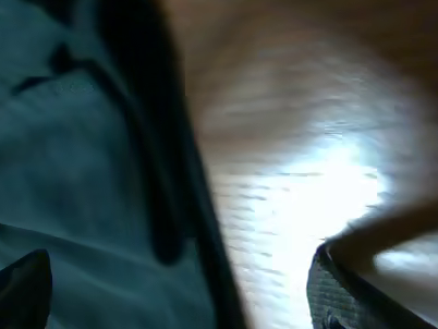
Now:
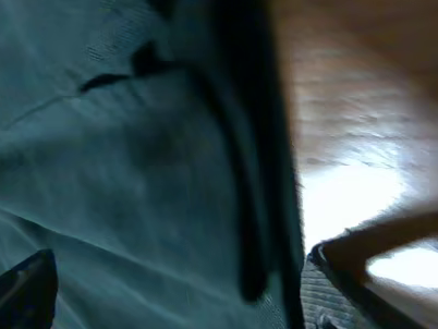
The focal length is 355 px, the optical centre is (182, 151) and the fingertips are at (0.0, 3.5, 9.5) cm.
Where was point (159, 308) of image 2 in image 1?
[109, 287]
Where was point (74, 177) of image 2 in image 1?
[21, 173]
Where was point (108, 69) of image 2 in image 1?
[31, 72]
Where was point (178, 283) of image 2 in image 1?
[119, 260]
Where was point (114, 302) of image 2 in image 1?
[73, 287]
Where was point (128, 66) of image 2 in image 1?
[46, 69]
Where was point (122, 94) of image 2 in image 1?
[46, 93]
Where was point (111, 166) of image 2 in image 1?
[49, 159]
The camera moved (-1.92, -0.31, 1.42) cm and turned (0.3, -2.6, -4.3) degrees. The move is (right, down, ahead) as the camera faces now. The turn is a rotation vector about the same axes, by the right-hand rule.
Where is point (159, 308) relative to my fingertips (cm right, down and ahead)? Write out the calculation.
In image 1: (109, 287)
Lens distortion: small
With the camera's turn undone = (109, 287) rotated by (-0.3, 2.6, 4.3) degrees = (116, 283)
Parallax in x = 116 - 159 = -43 px
Pixels from centre = 116 - 182 = -66 px
Depth = (focal length × move right - pixels from centre × move ahead) / parallax = (355 × (-1.92) - (-66) × 1.42) / (-43) = (-681.6 - (-93.72)) / (-43) = -587.88 / (-43) = 13.7 cm
Right of the camera = (x - centre x) × depth / focal length = (159 - 182) × 13.7 / 355 = -0.9 cm
Down from the camera = (y - centre y) × depth / focal length = (308 - 151) × 13.7 / 355 = 6.1 cm
From the fingertips = (right, down, depth) - fingertips = (-0.9, 6.1, 13.7) - (0.0, 3.5, 9.5) = (-0.9, 2.6, 4.2) cm
Between the fingers? no
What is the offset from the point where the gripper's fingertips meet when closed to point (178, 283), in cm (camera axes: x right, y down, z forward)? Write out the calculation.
In image 1: (119, 260)
Lens distortion: small
With the camera's turn undone = (119, 260) rotated by (-0.3, 2.6, 4.3) degrees = (127, 257)
Parallax in x = 127 - 178 = -51 px
Pixels from centre = 127 - 182 = -55 px
Depth = (focal length × move right - pixels from centre × move ahead) / parallax = (355 × (-1.92) - (-55) × 1.42) / (-51) = (-681.6 - (-78.1)) / (-51) = -603.5 / (-51) = 11.8 cm
Right of the camera = (x - centre x) × depth / focal length = (178 - 182) × 11.8 / 355 = -0.1 cm
Down from the camera = (y - centre y) × depth / focal length = (283 - 151) × 11.8 / 355 = 4.4 cm
From the fingertips = (right, down, depth) - fingertips = (-0.1, 4.4, 11.8) - (0.0, 3.5, 9.5) = (-0.1, 0.9, 2.3) cm
Between the fingers? no
